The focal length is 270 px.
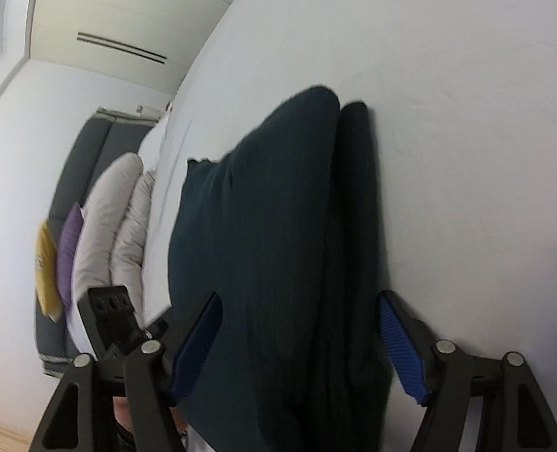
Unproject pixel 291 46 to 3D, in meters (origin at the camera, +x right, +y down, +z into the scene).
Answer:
(0.012, -0.217, 0.267)

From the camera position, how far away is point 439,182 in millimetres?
102

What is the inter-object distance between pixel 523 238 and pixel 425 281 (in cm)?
4.7

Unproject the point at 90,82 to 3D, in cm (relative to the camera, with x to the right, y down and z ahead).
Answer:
(-186.8, -137.4, 180.3)

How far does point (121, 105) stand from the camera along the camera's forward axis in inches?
79.07

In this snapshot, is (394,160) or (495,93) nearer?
(495,93)

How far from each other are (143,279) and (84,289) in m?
0.242

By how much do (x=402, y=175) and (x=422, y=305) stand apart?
0.064 meters

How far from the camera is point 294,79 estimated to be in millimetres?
239

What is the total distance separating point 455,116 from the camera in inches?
3.86

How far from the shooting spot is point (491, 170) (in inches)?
3.23

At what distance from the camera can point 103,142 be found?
1.636m

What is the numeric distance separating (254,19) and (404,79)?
1.708ft

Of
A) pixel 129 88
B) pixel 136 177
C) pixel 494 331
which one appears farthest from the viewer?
pixel 129 88

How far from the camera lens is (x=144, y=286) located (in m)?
0.858

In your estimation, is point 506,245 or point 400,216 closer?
point 506,245

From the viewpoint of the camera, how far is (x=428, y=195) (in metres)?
0.106

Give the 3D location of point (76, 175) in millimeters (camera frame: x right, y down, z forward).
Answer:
(-1442, -344, 1447)

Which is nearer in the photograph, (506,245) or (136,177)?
(506,245)

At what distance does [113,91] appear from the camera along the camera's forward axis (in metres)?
1.965

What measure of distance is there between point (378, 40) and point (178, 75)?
8.720 ft

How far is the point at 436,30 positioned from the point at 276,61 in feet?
0.749

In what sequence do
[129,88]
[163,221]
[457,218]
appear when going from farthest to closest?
[129,88], [163,221], [457,218]
